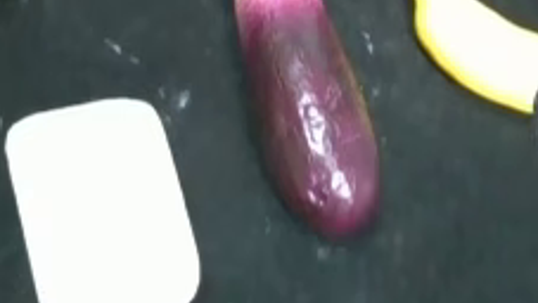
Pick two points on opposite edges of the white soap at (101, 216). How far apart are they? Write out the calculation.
Real size ≈ 6.0 cm
Endpoints: (24, 236), (182, 197)
Size in the image = sqrt((182 - 24)^2 + (236 - 197)^2) = 163 px
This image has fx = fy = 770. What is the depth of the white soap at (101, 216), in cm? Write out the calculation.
Distance from the camera = focal length * real size / size in the image = 770 * 6.0 / 163 = 28.3 cm
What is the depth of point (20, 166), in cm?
28.1
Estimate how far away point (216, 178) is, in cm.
32.1
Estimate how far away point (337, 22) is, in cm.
36.6
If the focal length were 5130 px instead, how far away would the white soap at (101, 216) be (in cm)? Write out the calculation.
Distance from the camera = focal length * real size / size in the image = 5130 * 6.0 / 163 = 188.8 cm
